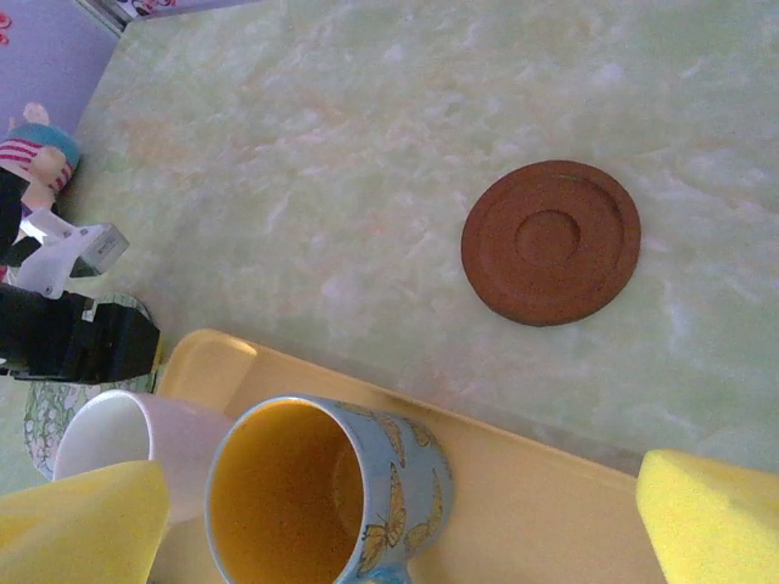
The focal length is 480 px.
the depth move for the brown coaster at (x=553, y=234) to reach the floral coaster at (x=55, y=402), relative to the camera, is farther
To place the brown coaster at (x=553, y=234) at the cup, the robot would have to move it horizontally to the left in the image.
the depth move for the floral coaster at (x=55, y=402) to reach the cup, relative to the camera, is closer
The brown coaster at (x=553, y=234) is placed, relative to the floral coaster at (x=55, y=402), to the right in this shot.
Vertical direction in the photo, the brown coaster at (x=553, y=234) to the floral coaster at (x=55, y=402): down.
